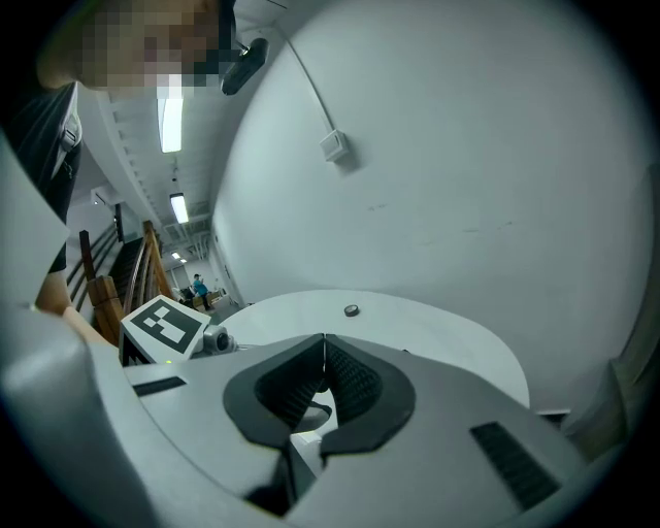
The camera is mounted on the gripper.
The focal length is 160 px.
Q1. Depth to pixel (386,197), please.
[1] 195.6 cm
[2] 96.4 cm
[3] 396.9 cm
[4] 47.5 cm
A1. [4] 47.5 cm

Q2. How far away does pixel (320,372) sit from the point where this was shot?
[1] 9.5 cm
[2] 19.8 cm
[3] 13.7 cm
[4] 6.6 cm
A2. [1] 9.5 cm

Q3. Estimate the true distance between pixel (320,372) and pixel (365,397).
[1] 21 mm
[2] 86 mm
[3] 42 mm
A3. [3] 42 mm

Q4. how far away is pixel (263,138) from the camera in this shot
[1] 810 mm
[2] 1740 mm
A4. [1] 810 mm

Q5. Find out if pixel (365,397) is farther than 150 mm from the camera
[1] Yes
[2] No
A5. [2] No

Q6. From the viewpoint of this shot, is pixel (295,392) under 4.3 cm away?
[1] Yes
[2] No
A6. [2] No

